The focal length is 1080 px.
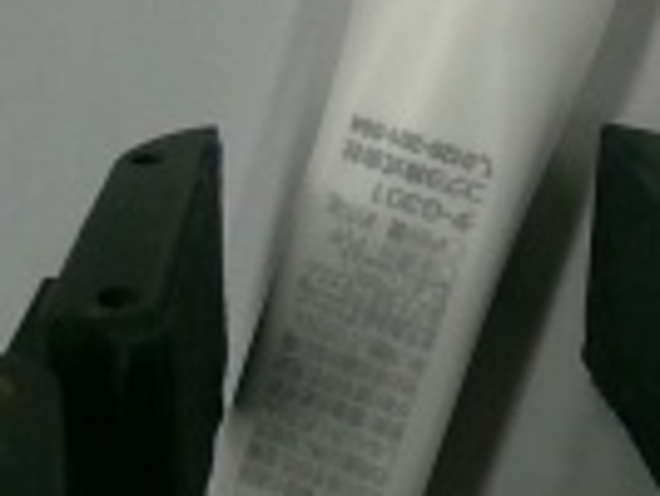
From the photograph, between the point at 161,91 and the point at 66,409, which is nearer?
the point at 66,409

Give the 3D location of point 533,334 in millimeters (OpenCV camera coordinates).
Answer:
(21, 9, 114)

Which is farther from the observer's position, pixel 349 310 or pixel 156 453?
pixel 349 310

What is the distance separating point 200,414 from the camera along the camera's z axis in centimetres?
8.0

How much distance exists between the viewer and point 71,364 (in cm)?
7.1

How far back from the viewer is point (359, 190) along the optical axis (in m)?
0.10

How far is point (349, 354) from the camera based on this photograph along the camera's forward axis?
9.8 centimetres

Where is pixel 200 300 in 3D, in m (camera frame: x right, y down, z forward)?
(-0.010, 0.004, 0.082)

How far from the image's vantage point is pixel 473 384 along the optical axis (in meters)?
0.12

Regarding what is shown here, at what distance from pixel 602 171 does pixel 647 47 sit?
0.091ft

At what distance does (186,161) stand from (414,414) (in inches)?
1.20

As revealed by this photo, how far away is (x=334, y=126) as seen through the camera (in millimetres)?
97

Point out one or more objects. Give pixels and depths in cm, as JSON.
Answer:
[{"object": "white tube", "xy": [439, 161], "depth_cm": 9.4}]

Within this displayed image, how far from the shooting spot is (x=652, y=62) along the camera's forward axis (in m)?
0.11

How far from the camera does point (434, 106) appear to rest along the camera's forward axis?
94mm

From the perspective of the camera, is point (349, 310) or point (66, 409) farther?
point (349, 310)

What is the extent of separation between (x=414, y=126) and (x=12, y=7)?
5.8 centimetres
